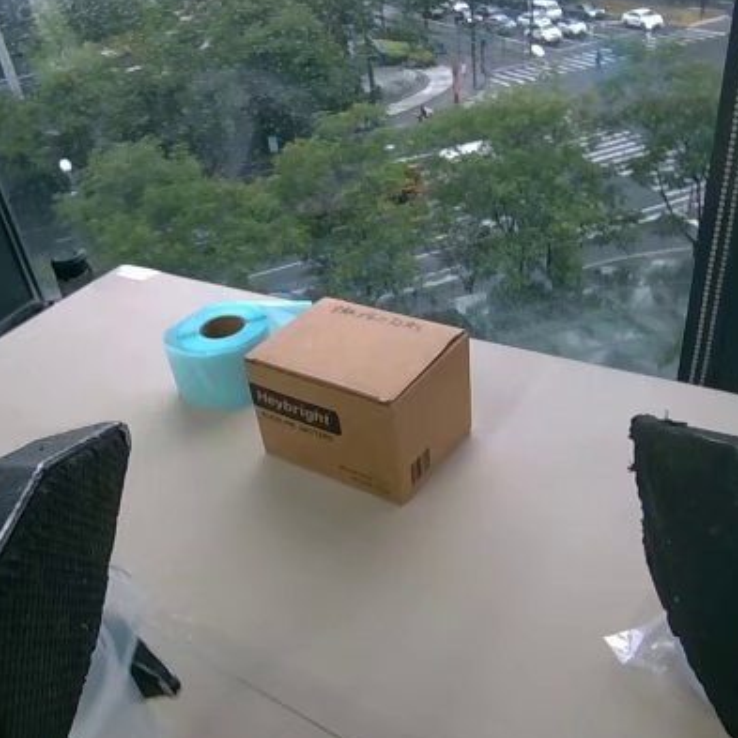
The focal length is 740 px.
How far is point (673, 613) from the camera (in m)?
0.089
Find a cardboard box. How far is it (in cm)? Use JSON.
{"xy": [359, 389], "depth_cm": 46.6}
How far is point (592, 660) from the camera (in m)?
0.382
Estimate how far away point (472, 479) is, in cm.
50.5
